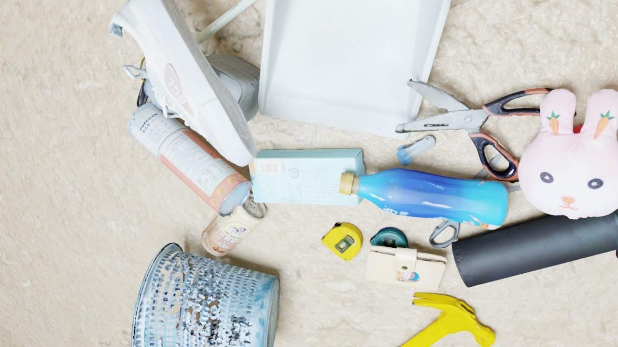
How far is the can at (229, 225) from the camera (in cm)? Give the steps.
Endpoints: (208, 252), (263, 203)
Actual size ≈ 12.4 cm
Apparent size = √((263 − 208)² + (252 − 203)²) = 74 px
Focal length ≈ 440 px
Depth = focal length × actual size / apparent size = 440 × 12.4 / 74 = 73.7 cm
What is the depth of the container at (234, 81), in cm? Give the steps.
Endpoints: (210, 54), (252, 119)
Actual size ≈ 11.1 cm
Apparent size = √((252 − 210)² + (119 − 54)²) = 77 px
Depth = focal length × actual size / apparent size = 440 × 11.1 / 77 = 63.4 cm
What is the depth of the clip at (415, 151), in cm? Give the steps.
Endpoints: (398, 159), (433, 136)
Actual size ≈ 5.9 cm
Apparent size = √((433 − 398)² + (159 − 136)²) = 42 px
Depth = focal length × actual size / apparent size = 440 × 5.9 / 42 = 61.8 cm
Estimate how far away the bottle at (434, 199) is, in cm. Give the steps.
Endpoints: (340, 183), (508, 208)
Actual size ≈ 23.0 cm
Apparent size = √((508 − 340)² + (208 − 183)²) = 170 px
Depth = focal length × actual size / apparent size = 440 × 23.0 / 170 = 59.5 cm
